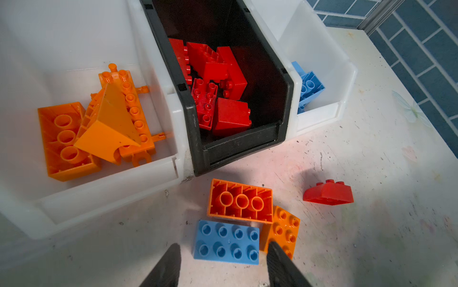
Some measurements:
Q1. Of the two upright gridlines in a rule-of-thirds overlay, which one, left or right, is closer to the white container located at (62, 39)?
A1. Left

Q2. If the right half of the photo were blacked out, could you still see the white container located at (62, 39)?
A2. Yes

